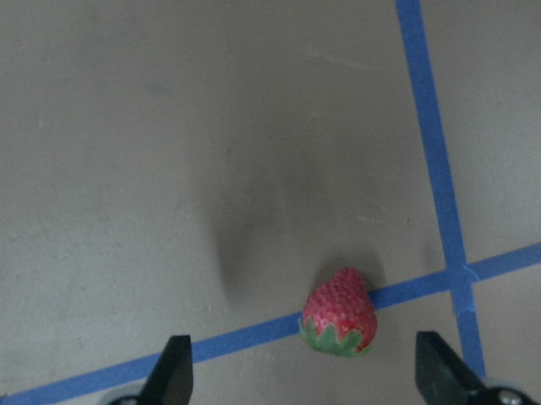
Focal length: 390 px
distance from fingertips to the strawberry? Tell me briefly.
The strawberry lies roughly 2.0 cm from the fingertips.
